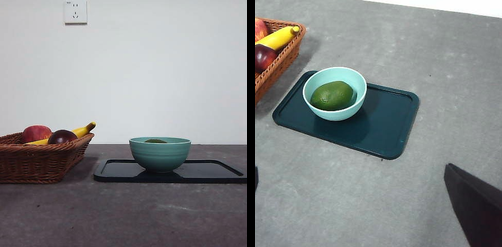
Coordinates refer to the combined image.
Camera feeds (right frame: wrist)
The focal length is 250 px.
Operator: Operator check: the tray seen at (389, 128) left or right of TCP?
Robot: right
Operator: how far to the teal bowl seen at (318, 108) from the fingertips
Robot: about 35.3 cm
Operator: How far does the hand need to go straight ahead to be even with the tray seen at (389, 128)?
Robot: about 32.5 cm
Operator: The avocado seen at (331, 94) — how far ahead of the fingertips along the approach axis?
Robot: about 34.2 cm
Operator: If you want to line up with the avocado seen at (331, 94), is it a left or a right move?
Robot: left
